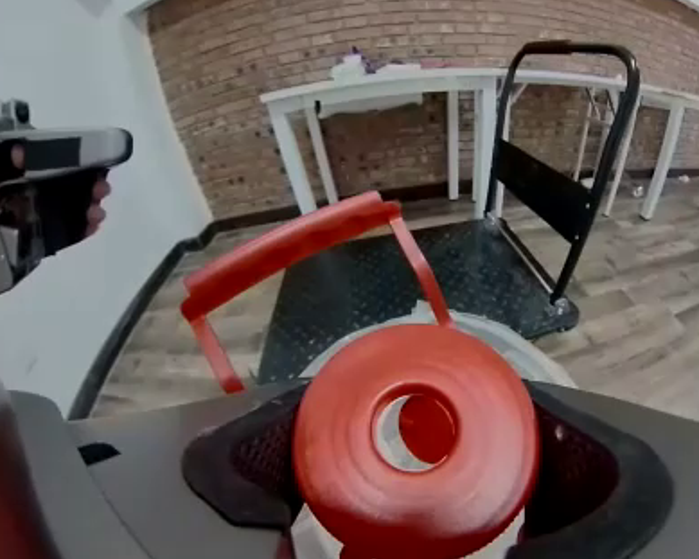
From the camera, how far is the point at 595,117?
0.922 metres

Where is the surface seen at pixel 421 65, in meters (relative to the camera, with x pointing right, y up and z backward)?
(0.294, 1.028, -1.042)

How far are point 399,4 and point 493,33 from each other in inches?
19.51

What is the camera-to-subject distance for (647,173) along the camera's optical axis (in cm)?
118.1

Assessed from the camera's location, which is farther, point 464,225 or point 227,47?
point 227,47

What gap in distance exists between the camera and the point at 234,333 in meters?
1.101

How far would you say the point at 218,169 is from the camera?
154.3cm

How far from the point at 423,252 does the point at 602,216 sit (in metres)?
1.148

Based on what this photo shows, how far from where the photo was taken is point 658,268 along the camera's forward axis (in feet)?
2.322

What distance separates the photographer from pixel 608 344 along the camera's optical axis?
62.1cm

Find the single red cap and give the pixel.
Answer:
[417, 437]

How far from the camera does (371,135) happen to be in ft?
4.424

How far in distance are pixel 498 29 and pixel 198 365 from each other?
2.028m

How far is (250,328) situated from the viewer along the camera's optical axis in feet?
3.613

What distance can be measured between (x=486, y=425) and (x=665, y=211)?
211.0 centimetres

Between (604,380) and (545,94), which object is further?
(545,94)

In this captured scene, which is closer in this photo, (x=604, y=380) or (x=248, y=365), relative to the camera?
(x=604, y=380)

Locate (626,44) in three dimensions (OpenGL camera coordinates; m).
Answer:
(1.546, 1.409, -0.697)
